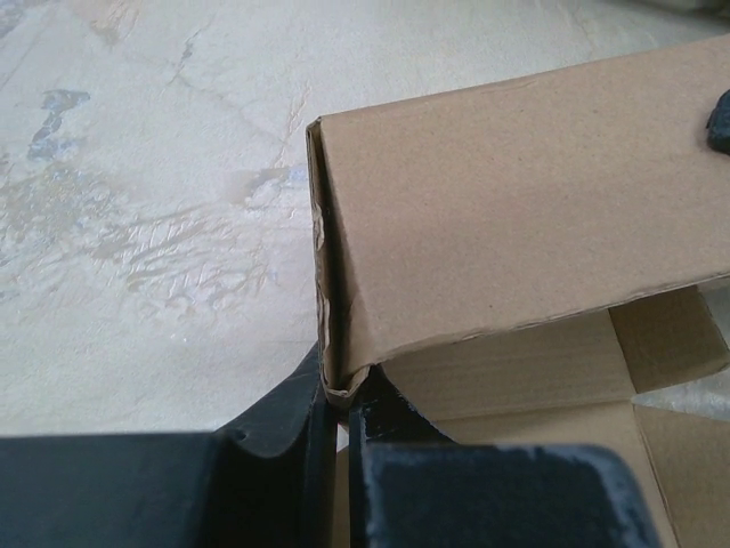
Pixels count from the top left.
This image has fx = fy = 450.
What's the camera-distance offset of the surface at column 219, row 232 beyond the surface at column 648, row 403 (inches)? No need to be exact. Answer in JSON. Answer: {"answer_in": 2}
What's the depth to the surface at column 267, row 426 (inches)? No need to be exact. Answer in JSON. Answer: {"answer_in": 3}
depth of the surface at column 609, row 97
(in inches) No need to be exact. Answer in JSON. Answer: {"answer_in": 4}
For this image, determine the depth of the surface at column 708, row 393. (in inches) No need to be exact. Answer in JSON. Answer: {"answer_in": 7}
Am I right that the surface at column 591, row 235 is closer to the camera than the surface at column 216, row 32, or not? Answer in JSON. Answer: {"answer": true}
